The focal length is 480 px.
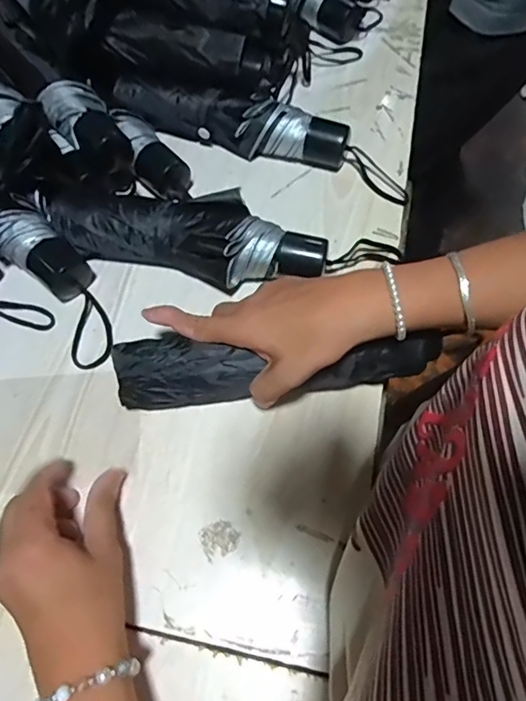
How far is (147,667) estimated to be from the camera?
0.312m

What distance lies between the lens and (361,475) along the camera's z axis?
14.16 inches

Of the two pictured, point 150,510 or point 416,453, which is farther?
point 150,510

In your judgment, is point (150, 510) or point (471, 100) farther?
point (471, 100)

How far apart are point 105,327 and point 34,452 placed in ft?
0.377

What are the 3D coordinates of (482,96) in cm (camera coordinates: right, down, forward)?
(34.9, -40.4, 76.1)

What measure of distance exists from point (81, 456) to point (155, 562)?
0.329 feet

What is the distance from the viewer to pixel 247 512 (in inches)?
13.78

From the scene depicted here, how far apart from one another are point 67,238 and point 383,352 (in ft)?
0.951

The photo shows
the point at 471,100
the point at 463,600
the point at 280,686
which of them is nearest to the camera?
the point at 463,600

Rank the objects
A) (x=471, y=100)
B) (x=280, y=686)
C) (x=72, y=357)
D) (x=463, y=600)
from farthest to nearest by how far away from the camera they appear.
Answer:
(x=471, y=100)
(x=72, y=357)
(x=280, y=686)
(x=463, y=600)

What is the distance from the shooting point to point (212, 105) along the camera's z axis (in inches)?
18.67

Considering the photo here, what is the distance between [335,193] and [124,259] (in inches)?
8.44

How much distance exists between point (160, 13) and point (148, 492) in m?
0.437

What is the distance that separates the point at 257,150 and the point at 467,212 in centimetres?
111.3

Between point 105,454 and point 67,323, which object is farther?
point 67,323

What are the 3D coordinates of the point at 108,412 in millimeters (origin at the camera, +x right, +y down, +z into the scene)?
(-125, 50, 388)

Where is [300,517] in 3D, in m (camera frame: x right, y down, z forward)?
(0.027, 0.122, 0.349)

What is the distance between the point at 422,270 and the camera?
317mm

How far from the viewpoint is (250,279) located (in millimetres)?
427

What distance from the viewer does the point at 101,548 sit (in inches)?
11.90

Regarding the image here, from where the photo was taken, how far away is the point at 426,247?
116.8 cm

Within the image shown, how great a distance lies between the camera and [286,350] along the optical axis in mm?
321
